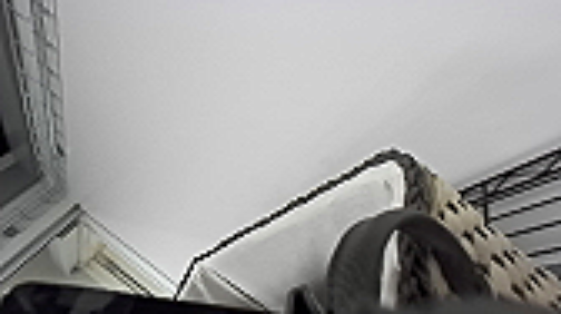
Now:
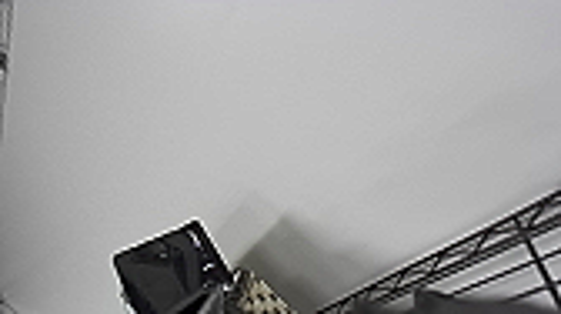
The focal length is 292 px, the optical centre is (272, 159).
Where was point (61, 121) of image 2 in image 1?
[117, 14]
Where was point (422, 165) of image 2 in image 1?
out of view
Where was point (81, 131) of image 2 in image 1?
[141, 23]
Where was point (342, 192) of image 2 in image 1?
[490, 58]
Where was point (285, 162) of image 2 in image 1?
[411, 23]
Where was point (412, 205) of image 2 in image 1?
out of view
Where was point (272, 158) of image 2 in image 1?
[391, 21]
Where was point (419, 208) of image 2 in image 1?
out of view
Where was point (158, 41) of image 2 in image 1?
out of view
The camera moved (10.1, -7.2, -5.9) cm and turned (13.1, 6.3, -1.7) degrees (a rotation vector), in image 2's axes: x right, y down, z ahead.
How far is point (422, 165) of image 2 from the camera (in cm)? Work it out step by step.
In image 1: out of view, so can't triangulate
Estimated depth ≈ 34.8 cm
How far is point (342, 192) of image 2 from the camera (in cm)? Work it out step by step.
In image 1: (490, 58)
Lens distortion: small
Without the rotation = (490, 58) rotated by (-13.1, -6.3, 1.7) degrees = (437, 138)
Shift in x = 437 − 342 = 95 px
Pixels from centre = 437 − 272 = 165 px
Depth = (focal length × move right − pixels from centre × move ahead) ÷ shift = (292 × 10.1 − 165 × (-5.9)) ÷ 95 = (2949.2 − (-973.5)) ÷ 95 = 3922.7 ÷ 95 = 41.3 cm
